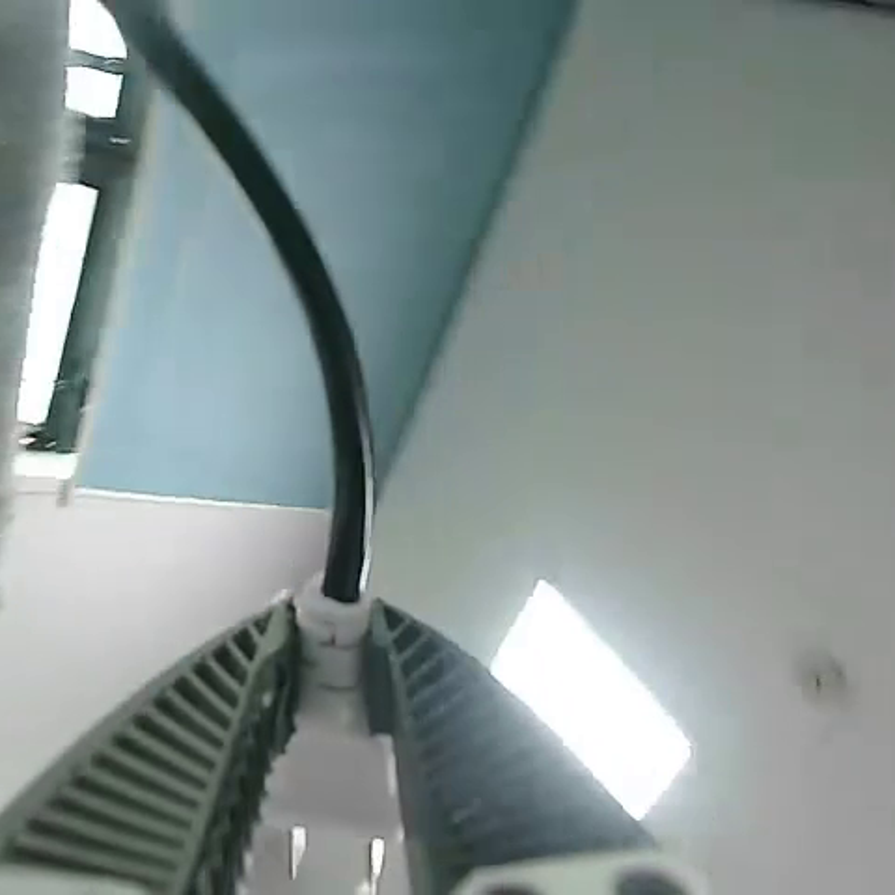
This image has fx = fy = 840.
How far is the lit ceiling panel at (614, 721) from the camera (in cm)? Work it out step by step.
Physical size ≈ 25.0 cm
Opposite edges: (514, 620), (674, 783)
Size in the image = √((674 - 514)² + (783 - 620)²) = 228 px
Distance = focal length · physical size / size in the image = 840 · 25.0 / 228 = 92.1 cm
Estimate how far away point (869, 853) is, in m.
0.61
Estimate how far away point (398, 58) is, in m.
0.93
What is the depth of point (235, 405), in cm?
105.3
